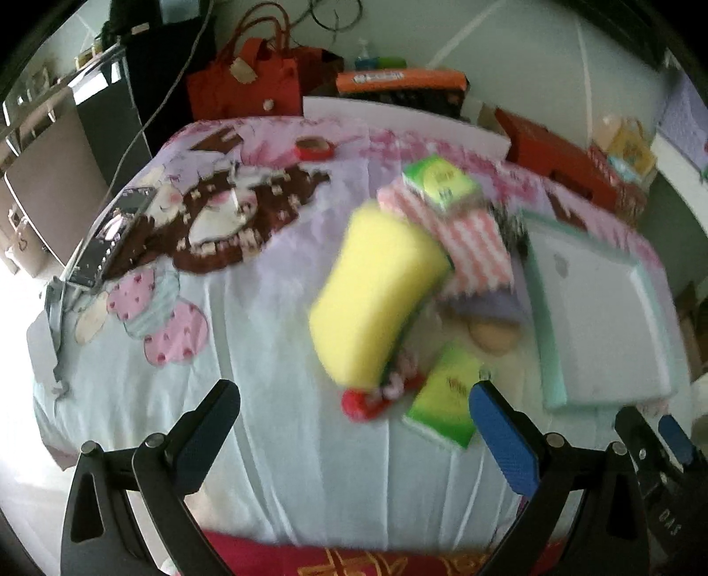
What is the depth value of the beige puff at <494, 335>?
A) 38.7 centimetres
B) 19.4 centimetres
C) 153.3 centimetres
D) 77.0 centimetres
B

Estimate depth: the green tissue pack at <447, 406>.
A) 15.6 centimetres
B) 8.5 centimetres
A

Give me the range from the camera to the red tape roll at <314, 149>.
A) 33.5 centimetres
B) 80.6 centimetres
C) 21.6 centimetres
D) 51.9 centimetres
A

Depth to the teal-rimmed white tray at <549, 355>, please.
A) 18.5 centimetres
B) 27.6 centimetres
A

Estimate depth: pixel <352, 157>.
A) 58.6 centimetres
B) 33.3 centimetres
B

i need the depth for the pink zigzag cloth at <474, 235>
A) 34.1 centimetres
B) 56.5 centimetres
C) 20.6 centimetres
C

